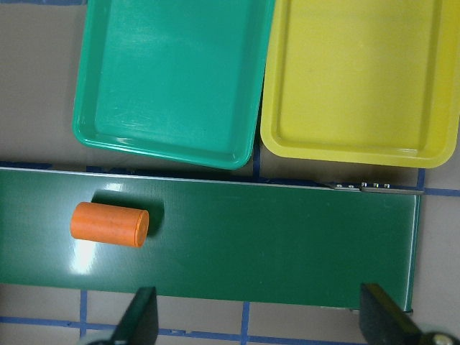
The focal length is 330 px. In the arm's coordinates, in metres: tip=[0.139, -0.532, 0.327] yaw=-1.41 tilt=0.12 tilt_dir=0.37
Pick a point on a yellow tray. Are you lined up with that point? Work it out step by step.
Yellow tray: at (361, 88)
Where the gripper would land: (247, 219)
Error right in the picture: about 0.165 m
Error up in the picture: about 0.175 m
Picture right, in the arm's axes = (cos(yaw), sin(yaw)) = (cos(-1.41), sin(-1.41)) = (0.160, -0.987)
Picture up, in the arm's axes = (-sin(yaw), cos(yaw)) = (0.987, 0.160)
Move = error right * picture right + error up * picture up = 0.165 * (0.160, -0.987) + 0.175 * (0.987, 0.160) = (0.199, -0.135) m
Target = tip + move = (0.139, -0.532) + (0.199, -0.135) = (0.338, -0.667) m
Length of the move = sqrt(0.199^2 + (-0.135)^2) = 0.240 m
Lined up (within 0.02 m)? 0.240 >= 0.02, so no
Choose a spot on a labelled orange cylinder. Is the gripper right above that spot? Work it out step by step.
Labelled orange cylinder: at (96, 222)
Where the gripper would land: (247, 219)
Error right in the picture: about -0.180 m
Error up in the picture: about 0.002 m
Picture right, in the arm's axes = (cos(yaw), sin(yaw)) = (cos(-1.41), sin(-1.41)) = (0.160, -0.987)
Picture up, in the arm's axes = (-sin(yaw), cos(yaw)) = (0.987, 0.160)
Move = error right * picture right + error up * picture up = -0.180 * (0.160, -0.987) + 0.002 * (0.987, 0.160) = (-0.027, 0.178) m
Target = tip + move = (0.139, -0.532) + (-0.027, 0.178) = (0.112, -0.354) m
Length of the move = sqrt((-0.027)^2 + 0.178^2) = 0.180 m
Lined up (within 0.02 m)? 0.180 >= 0.02, so no
